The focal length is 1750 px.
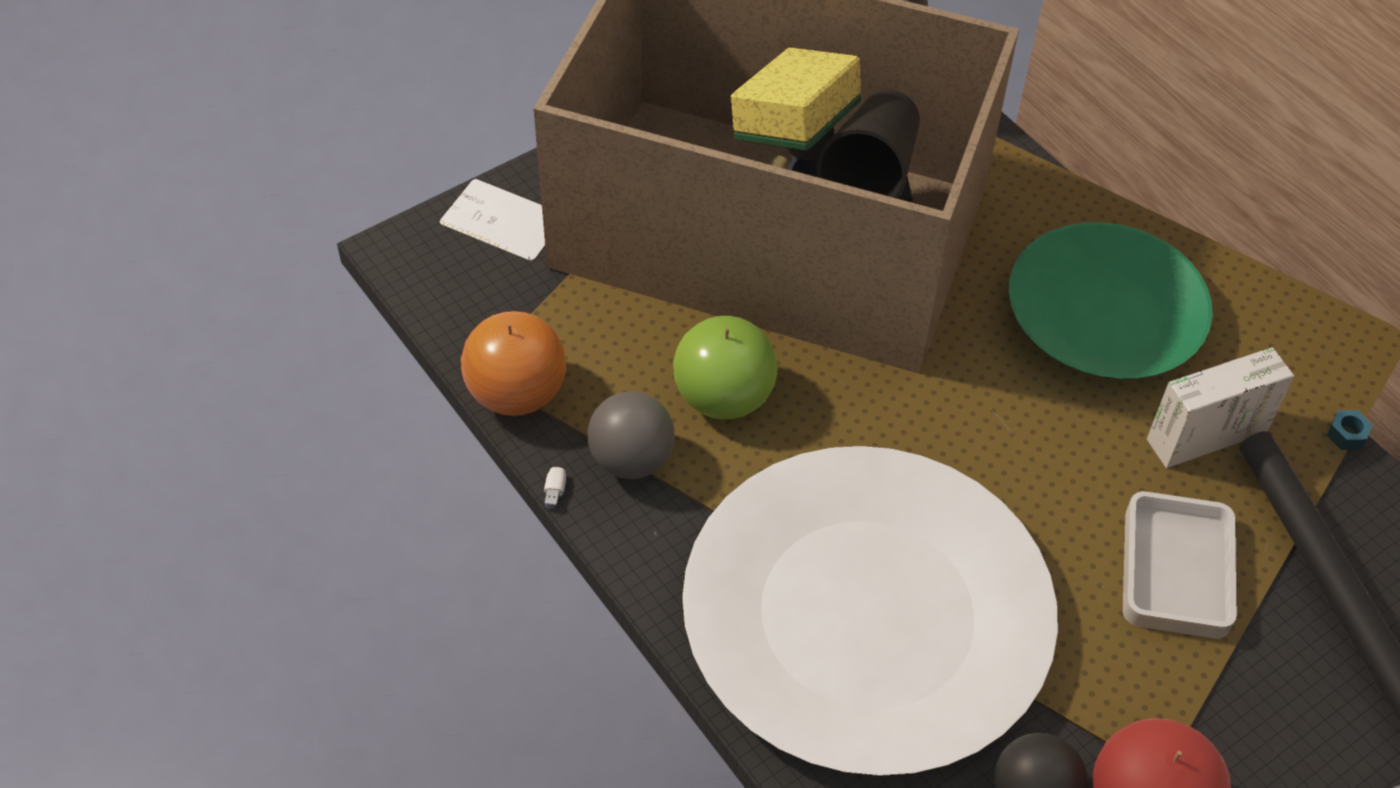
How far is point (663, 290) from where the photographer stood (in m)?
1.329

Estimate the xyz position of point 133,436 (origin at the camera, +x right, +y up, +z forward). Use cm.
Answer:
(-70.6, -5.3, 217.7)

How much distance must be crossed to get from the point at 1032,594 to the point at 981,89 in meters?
0.397

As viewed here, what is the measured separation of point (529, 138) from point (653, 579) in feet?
4.609

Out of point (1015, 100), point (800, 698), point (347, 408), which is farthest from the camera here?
point (1015, 100)

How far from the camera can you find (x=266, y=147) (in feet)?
8.123

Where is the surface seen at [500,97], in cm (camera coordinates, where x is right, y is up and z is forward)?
(-29.0, 43.1, 254.3)

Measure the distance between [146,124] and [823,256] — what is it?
5.135ft

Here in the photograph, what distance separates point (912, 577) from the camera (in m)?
1.192

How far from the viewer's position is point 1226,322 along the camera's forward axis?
4.381 ft

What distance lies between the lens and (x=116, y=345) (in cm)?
226.1

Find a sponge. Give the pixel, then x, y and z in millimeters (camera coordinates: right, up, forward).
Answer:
(796, 98), at (68, 208, 1229)

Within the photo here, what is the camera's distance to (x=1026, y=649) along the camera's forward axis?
114.8 cm

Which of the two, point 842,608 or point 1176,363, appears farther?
point 1176,363

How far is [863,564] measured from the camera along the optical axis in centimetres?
119.8

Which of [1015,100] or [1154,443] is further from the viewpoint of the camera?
[1015,100]

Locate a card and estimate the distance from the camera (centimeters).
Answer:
(498,219), 138.8 centimeters

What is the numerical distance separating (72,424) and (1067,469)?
1.404 metres

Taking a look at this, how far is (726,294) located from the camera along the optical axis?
130.7 cm
